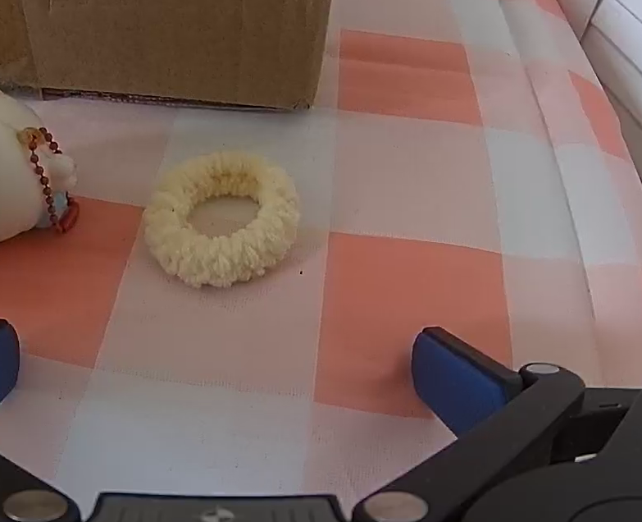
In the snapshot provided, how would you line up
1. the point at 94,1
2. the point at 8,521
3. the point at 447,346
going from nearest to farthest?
the point at 8,521 → the point at 447,346 → the point at 94,1

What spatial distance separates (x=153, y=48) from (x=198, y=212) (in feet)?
0.184

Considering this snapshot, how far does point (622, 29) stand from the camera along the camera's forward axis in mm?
312

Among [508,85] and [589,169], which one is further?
[508,85]

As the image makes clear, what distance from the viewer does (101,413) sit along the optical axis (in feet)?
0.454

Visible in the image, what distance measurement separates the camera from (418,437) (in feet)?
0.481

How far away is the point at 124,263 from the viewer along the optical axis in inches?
6.54

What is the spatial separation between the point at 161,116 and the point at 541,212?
0.135m

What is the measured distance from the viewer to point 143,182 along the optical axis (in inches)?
7.25

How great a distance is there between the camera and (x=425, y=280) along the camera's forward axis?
0.176 metres

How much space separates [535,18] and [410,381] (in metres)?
0.218

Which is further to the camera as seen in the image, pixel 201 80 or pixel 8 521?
pixel 201 80

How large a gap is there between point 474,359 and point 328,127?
0.383 feet

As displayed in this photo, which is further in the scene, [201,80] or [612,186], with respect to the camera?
[612,186]

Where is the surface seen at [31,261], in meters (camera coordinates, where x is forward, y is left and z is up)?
(0.160, 0.081, -0.001)

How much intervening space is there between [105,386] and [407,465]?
76mm

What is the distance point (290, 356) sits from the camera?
0.513 ft

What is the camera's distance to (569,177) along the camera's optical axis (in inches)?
8.43

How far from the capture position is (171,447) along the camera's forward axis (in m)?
0.136

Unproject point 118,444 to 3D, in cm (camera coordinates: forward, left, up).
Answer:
(13.5, 4.6, -4.4)

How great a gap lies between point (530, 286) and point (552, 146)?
0.233 feet

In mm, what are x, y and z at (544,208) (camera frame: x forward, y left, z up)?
(202, -78, 16)

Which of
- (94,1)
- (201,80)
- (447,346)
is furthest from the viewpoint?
(201,80)
